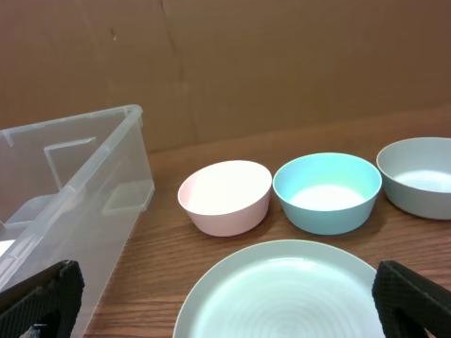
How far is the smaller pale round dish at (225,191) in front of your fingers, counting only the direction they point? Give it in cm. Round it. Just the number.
31
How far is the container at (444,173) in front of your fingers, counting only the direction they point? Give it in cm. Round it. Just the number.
28
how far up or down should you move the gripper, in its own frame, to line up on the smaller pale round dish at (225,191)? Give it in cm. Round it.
down 14
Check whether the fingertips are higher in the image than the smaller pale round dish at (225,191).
no
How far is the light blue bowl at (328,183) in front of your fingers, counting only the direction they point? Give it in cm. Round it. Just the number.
29
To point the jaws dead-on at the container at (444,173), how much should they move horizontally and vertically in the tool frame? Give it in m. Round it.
right 0.28, down 0.10
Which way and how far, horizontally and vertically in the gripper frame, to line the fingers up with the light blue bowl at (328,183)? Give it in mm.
right 136, down 117
